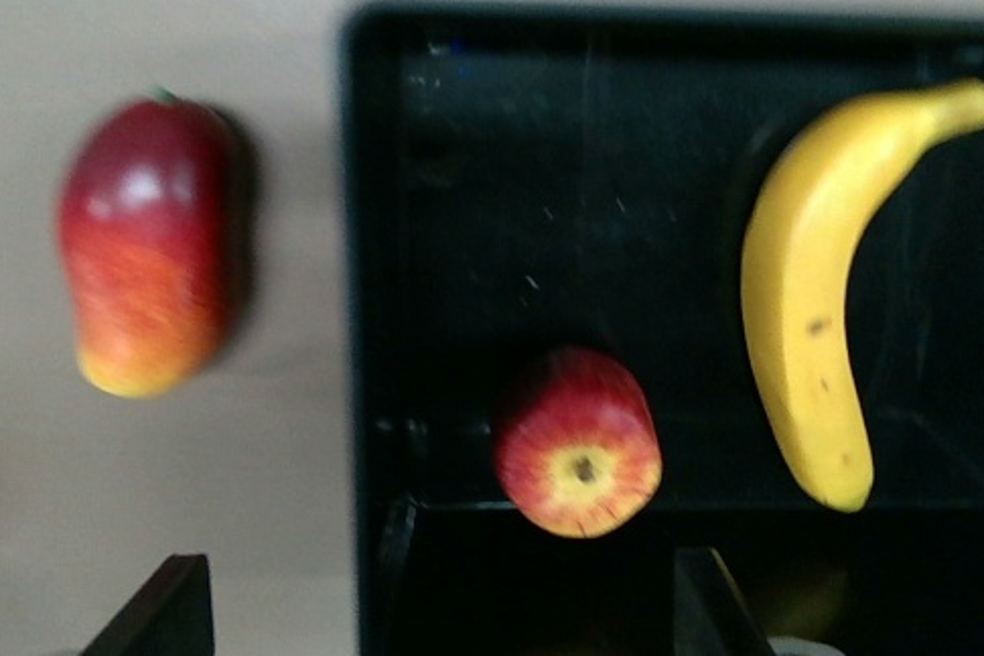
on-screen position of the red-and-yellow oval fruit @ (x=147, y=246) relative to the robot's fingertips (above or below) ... Above
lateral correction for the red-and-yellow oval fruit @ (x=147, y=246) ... Left by 11.2 centimetres
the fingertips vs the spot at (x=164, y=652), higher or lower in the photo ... Higher
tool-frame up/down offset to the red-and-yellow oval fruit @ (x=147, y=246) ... Up by 6.1 centimetres
